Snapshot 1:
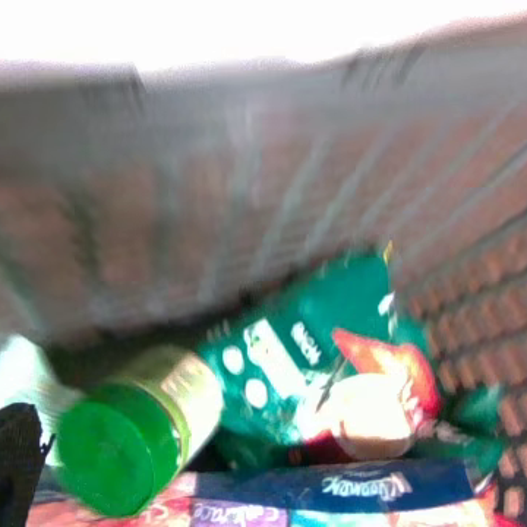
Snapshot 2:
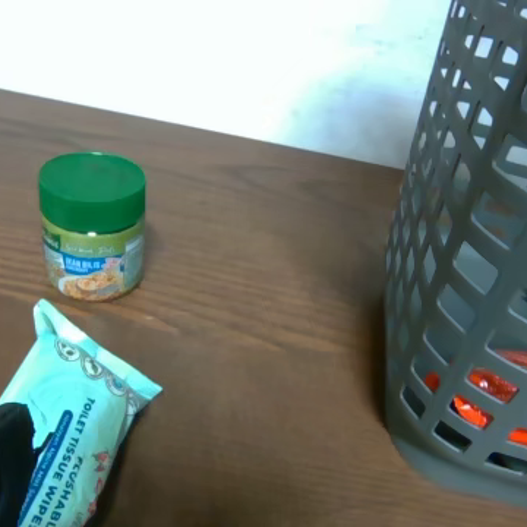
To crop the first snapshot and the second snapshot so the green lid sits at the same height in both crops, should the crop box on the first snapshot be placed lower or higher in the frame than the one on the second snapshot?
Lower
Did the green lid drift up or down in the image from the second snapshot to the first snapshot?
Down
